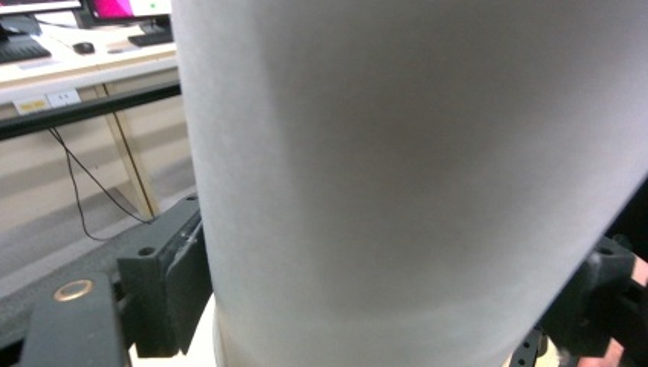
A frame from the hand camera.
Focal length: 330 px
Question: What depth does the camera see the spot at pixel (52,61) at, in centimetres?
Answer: 117

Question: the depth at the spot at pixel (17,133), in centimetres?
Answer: 77

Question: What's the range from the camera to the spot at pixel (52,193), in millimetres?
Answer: 1228

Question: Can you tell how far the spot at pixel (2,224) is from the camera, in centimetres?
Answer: 115

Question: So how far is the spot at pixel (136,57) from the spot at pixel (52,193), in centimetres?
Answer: 60

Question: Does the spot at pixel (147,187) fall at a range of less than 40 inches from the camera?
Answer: No.

